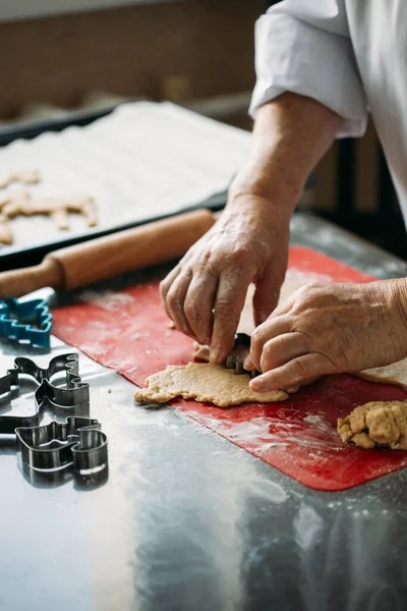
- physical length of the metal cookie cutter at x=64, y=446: 7.0cm
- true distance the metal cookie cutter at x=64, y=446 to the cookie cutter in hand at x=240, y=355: 21.4cm
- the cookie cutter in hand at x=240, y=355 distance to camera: 119.6cm
